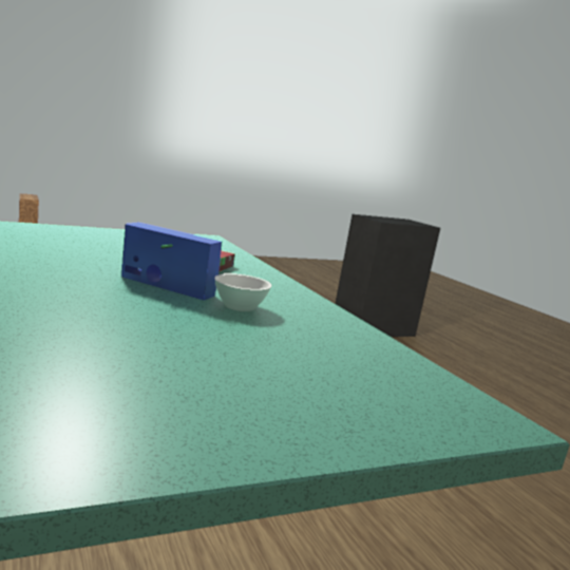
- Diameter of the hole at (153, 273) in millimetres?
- 28 mm
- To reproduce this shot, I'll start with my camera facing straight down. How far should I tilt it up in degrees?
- 76 degrees
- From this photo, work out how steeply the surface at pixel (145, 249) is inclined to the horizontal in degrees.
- 90 degrees
